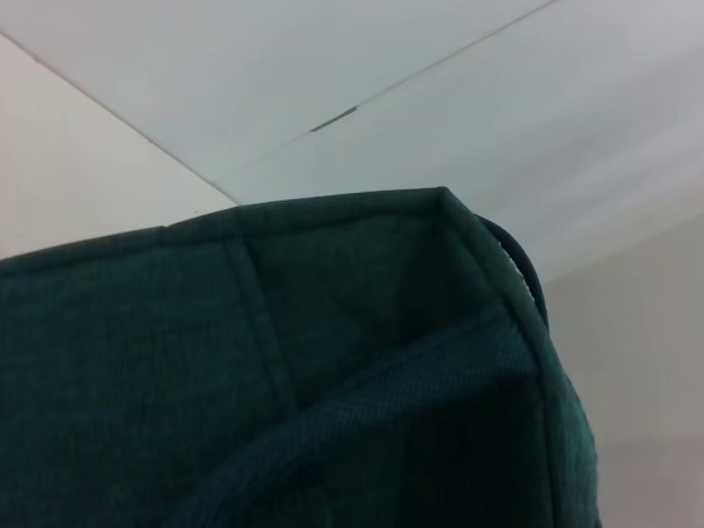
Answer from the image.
[request] How far away does pixel (667, 196) sit from the point where this was shot? Reply in plain English.
[reply] It's about 127.5 centimetres away.
[request] What's the depth to pixel (293, 111)? Reply in plain English.
[reply] I'd estimate 59.0 centimetres.
[request] Who's closer to the camera, pixel (155, 143) or pixel (693, 254)? Reply in plain English.
[reply] Pixel (155, 143), by the look of it.
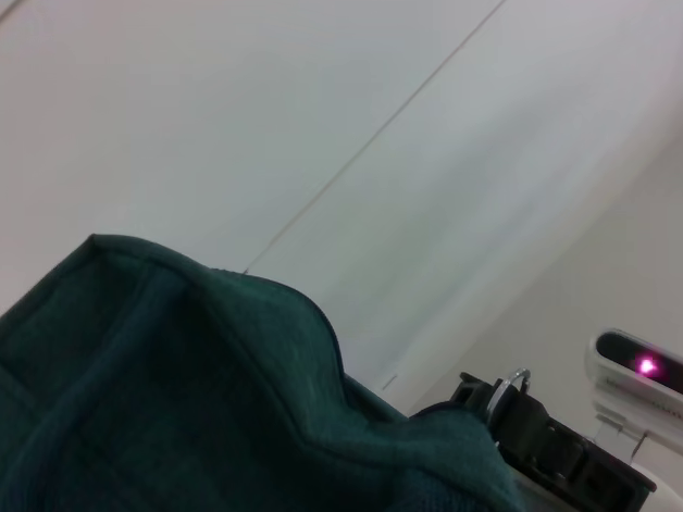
[request] How far away does pixel (332, 298) sit from the point where this was shot? Reply in plain English.
[reply] It's about 87.2 centimetres away.
[request] What's the depth to pixel (560, 213)? Reply in plain English.
[reply] I'd estimate 138.0 centimetres.
[request] Who's closer to the camera, pixel (99, 115) or pixel (494, 346)? Reply in plain English.
[reply] Pixel (99, 115), by the look of it.
